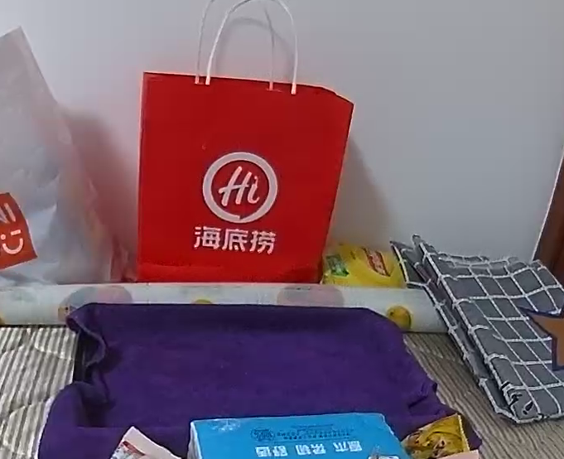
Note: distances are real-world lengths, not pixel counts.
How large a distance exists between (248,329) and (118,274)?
18.9 cm

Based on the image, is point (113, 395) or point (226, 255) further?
point (226, 255)

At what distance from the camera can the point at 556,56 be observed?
0.723 meters

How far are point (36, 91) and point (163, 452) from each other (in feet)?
1.253

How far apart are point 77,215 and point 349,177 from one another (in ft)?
1.250

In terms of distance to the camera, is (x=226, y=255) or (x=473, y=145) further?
(x=473, y=145)

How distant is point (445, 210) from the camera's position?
790mm

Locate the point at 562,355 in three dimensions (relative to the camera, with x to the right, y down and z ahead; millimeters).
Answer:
(385, 145, 603)

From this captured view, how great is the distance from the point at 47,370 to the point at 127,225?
0.888ft

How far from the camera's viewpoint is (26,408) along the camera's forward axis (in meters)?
0.395

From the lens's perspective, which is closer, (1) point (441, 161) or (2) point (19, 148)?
(2) point (19, 148)

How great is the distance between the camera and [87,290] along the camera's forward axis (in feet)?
1.725

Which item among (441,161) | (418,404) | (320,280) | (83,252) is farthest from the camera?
(441,161)

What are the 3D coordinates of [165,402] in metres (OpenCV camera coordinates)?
(-0.105, 0.154, 0.432)

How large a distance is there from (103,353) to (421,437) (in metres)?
0.300

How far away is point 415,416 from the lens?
16.42 inches

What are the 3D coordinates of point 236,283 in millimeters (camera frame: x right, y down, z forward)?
(-52, 62, 583)

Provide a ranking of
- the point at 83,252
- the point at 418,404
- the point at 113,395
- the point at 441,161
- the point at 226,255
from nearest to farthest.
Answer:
the point at 113,395, the point at 418,404, the point at 83,252, the point at 226,255, the point at 441,161

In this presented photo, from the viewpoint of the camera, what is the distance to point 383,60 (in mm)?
677

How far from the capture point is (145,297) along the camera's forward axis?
1.766ft

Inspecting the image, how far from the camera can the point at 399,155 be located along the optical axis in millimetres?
739

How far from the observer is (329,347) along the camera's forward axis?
0.559m

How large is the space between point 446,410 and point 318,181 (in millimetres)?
294
